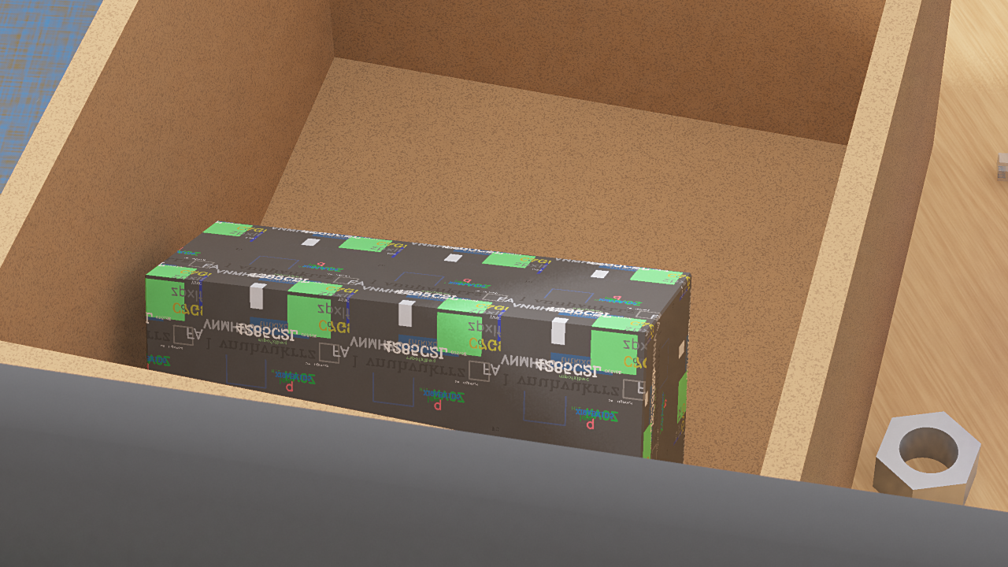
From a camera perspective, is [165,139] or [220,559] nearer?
[220,559]

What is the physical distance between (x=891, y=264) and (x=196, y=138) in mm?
292

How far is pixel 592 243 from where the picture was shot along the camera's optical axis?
4.268 feet

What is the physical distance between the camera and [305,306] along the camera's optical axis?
1.10 metres

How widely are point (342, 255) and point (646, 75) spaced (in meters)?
0.25

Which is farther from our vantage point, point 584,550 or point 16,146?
point 16,146

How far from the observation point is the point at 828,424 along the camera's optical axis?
3.330ft

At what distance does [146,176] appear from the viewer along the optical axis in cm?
114.3

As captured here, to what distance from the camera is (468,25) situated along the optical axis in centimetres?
134.6

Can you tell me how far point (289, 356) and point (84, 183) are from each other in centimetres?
10.5

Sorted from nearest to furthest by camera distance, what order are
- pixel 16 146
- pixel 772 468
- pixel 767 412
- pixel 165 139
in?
pixel 772 468 < pixel 165 139 < pixel 767 412 < pixel 16 146

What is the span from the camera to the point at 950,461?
1210 millimetres

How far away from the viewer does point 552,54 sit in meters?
1.35

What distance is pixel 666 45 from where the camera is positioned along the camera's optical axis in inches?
52.05

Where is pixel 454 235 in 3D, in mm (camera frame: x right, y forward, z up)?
(-22, 1306, 22)

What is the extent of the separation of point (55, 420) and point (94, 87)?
508mm

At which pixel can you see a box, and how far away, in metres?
(431, 335), 1.091 metres

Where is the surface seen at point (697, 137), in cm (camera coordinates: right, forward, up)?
(9.0, 134.4, 6.8)
